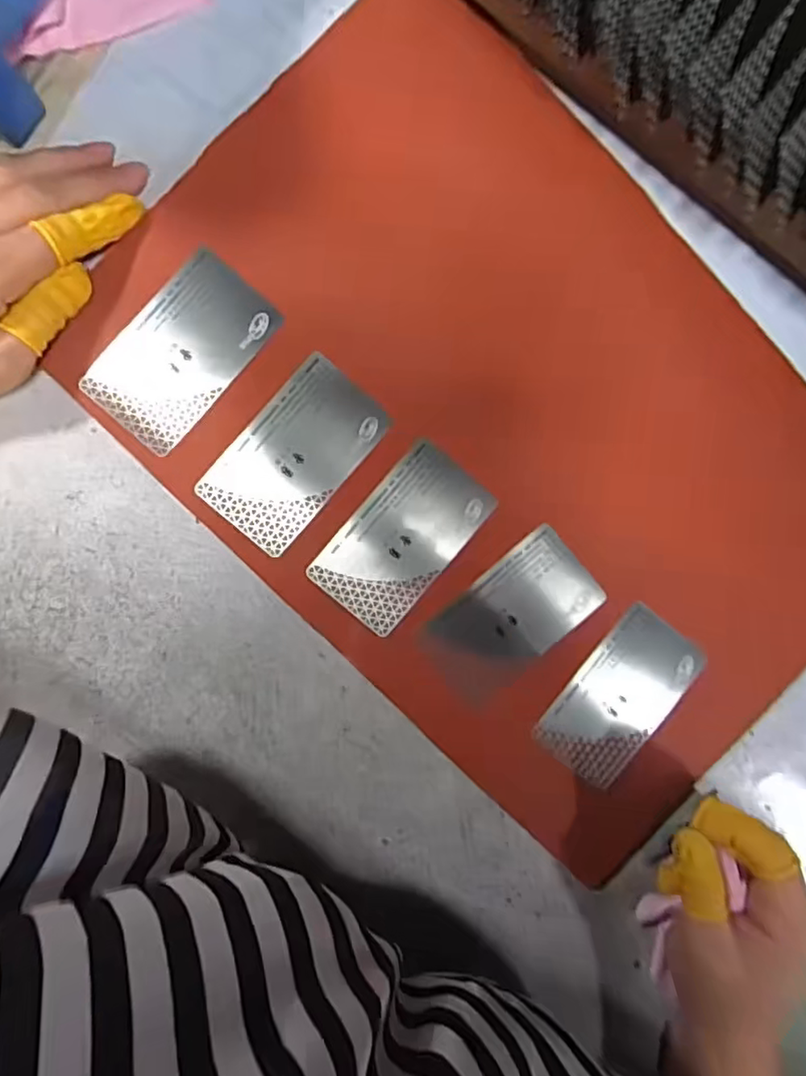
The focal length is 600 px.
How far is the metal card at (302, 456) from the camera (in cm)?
28.7
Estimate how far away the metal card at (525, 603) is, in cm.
29.9
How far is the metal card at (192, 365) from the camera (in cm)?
28.0
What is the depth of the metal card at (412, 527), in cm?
29.3
